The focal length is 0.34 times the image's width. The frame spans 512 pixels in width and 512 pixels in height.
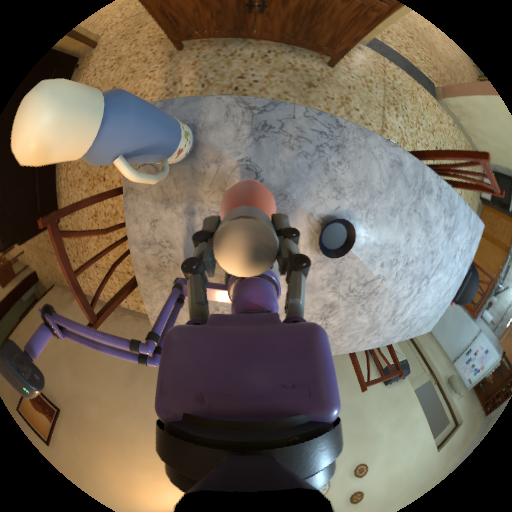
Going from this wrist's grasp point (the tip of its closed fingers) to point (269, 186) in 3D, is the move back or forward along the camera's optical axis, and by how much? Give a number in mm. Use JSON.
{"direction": "forward", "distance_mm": 244}

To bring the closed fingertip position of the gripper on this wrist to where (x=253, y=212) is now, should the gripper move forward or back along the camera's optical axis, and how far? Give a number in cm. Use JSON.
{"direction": "back", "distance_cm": 2.2}

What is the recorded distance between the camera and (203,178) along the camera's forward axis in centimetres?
35.9

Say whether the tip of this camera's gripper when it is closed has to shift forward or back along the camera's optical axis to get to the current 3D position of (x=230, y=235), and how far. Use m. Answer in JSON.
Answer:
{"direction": "back", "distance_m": 0.028}

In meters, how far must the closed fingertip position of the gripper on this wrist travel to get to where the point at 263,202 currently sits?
0.047

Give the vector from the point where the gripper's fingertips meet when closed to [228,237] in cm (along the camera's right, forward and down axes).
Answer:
(-0.9, -2.7, 0.6)

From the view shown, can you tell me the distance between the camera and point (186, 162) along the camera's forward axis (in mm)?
339

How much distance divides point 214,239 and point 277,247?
3.8cm

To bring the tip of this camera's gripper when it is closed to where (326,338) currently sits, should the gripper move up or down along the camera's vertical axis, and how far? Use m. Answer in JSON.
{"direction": "down", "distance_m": 0.046}

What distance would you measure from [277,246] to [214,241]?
38 mm

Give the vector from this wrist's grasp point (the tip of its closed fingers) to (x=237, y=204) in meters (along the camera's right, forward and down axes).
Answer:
(-0.009, 0.017, -0.027)

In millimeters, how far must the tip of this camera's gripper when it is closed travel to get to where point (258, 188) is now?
79

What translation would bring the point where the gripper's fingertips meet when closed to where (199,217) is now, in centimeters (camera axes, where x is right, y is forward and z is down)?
(-12.8, 27.2, -7.5)

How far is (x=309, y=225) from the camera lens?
0.418 metres

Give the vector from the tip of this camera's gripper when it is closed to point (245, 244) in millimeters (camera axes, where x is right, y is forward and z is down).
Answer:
(1, -25, 10)

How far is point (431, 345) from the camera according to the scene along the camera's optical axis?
4.912 feet

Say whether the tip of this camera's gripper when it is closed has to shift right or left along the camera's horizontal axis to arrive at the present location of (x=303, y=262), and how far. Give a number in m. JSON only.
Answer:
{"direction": "right", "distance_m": 0.033}

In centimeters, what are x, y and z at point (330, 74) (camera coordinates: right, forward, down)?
(51.6, 66.6, -125.7)

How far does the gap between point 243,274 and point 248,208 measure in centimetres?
4.5

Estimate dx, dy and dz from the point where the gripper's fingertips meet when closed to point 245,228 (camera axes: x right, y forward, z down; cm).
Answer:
(0.1, -2.9, 0.1)
